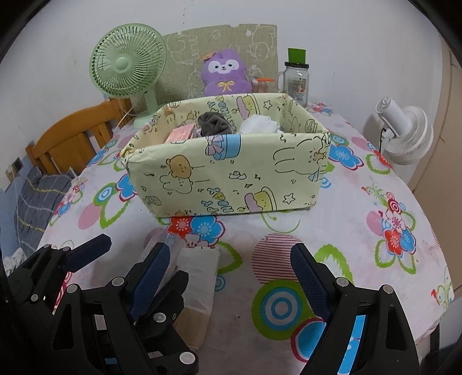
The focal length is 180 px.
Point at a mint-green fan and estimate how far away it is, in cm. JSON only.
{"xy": [127, 61], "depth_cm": 27.3}
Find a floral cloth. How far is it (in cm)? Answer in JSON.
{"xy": [366, 227], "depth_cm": 16.8}
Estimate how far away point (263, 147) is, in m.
0.135
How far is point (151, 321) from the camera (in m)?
0.071
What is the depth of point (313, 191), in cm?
17.3
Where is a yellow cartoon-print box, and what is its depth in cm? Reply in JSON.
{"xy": [231, 173], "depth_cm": 15.5}
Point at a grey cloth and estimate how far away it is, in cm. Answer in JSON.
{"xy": [212, 123], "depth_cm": 21.1}
